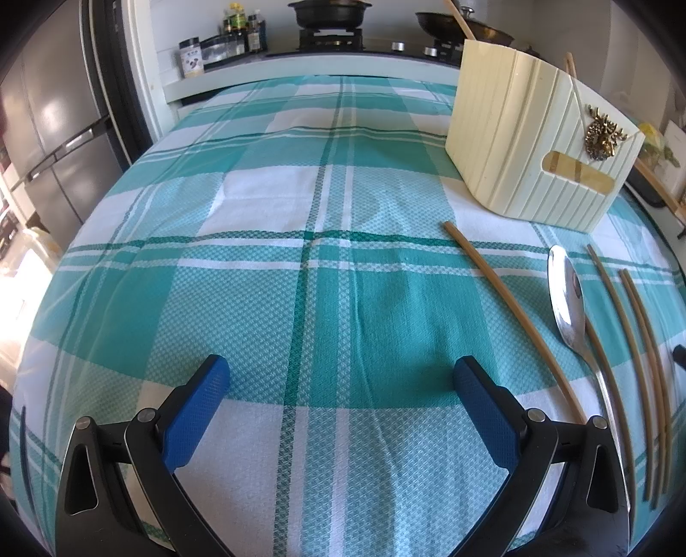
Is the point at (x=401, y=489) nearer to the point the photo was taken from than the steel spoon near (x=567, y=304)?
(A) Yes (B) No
(A)
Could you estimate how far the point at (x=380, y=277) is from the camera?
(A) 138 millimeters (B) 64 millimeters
(A)
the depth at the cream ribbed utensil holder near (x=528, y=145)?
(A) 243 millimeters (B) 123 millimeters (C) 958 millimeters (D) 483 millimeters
(B)
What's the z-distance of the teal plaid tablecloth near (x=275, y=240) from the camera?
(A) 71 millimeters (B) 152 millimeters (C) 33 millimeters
(B)
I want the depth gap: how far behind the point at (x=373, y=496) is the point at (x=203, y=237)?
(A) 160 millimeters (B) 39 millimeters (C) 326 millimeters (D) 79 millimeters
(D)
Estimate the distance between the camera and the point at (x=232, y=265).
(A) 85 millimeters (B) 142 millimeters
(B)
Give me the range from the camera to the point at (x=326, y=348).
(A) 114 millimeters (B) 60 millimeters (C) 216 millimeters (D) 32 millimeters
(A)
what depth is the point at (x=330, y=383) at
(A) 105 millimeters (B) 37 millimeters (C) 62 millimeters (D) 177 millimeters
(A)
